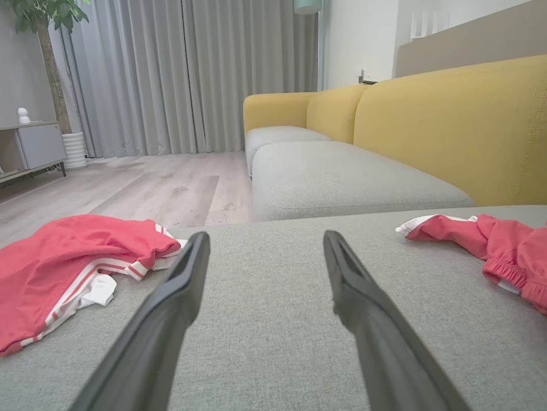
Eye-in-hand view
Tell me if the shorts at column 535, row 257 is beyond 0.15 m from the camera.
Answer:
Yes.
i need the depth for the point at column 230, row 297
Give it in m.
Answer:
Around 0.29 m.
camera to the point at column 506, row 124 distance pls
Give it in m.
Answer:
Around 0.72 m.
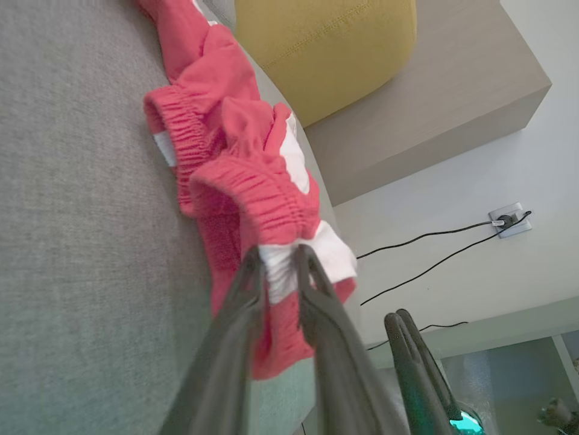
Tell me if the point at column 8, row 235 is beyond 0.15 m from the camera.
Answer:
No.
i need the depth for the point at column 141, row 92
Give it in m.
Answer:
Around 0.19 m.
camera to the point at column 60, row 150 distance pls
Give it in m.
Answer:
Around 0.12 m.
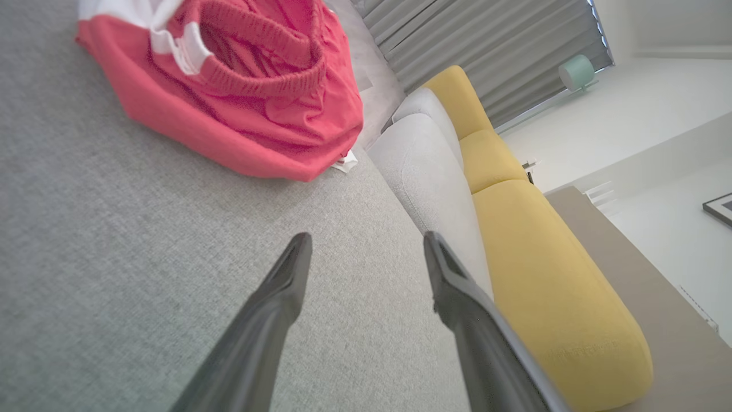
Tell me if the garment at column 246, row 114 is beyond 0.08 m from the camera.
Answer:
Yes.
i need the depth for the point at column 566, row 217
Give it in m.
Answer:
Around 1.53 m.
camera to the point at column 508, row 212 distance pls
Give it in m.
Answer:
Around 1.35 m.
